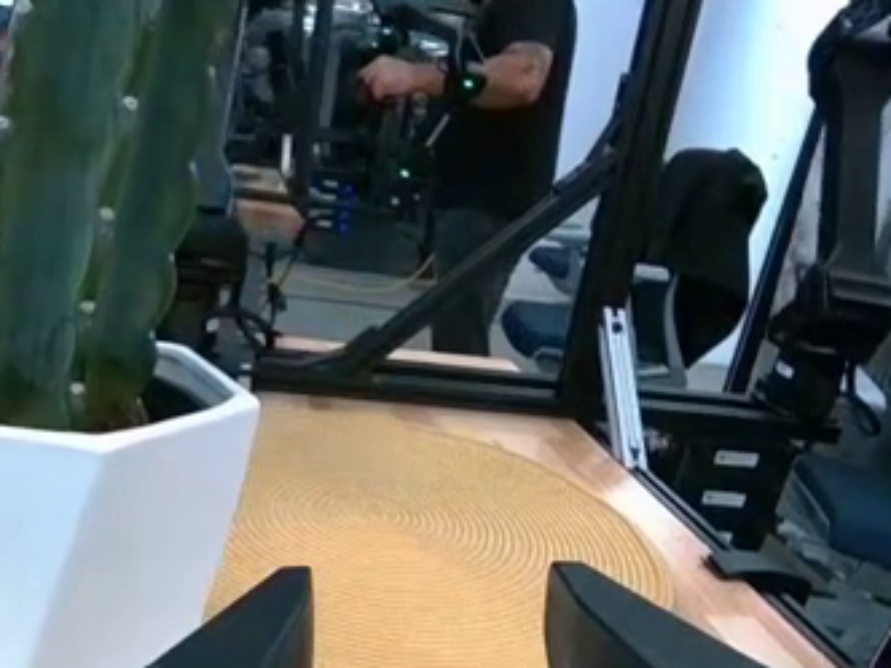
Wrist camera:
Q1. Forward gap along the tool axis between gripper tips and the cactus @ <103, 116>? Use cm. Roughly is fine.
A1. 17

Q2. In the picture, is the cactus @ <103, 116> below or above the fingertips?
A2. above

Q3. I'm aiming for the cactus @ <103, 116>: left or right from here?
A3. left

